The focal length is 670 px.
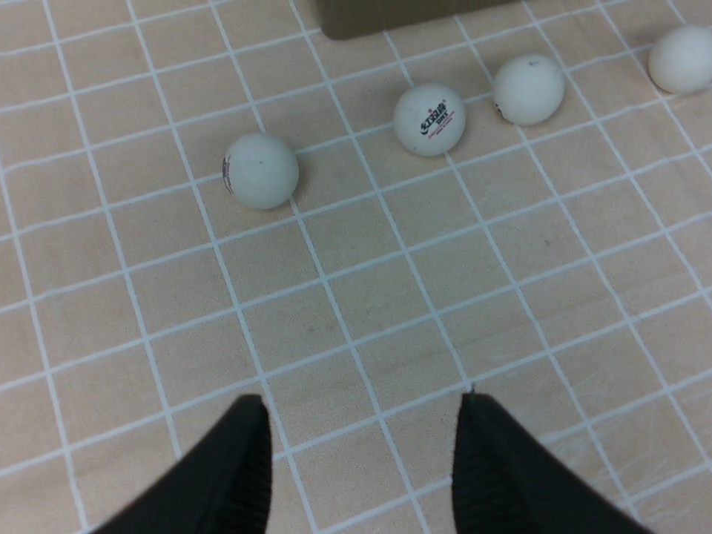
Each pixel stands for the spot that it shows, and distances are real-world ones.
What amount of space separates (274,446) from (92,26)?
0.912 ft

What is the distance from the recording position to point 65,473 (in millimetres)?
310

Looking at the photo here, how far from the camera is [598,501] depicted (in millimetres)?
81

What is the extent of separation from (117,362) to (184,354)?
0.106 ft

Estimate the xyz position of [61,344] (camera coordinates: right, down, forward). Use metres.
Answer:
(-0.146, 0.039, 0.333)

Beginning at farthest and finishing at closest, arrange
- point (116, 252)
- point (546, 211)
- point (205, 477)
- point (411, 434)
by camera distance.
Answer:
point (546, 211) → point (116, 252) → point (411, 434) → point (205, 477)

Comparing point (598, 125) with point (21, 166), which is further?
point (598, 125)

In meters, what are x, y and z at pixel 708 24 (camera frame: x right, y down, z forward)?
(0.232, -0.160, 0.446)

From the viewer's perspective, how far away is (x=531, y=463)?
9.0 cm

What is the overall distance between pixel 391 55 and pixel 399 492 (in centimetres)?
25.9

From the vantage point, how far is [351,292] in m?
0.35

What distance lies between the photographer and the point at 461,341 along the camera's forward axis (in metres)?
0.35

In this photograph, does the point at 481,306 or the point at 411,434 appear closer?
the point at 411,434

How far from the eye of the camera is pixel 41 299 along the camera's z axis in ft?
1.12

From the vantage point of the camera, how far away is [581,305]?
361 millimetres

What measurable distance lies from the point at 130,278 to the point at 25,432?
88 mm

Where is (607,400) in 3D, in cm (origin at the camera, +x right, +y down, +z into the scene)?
(12.8, 6.8, 34.1)

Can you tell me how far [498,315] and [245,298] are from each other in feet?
0.44

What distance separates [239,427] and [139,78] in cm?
34.8

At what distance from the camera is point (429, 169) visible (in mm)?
388

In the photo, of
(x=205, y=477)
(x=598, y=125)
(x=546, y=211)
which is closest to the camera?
(x=205, y=477)

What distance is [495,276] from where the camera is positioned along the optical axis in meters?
0.36

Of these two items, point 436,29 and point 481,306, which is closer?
point 481,306
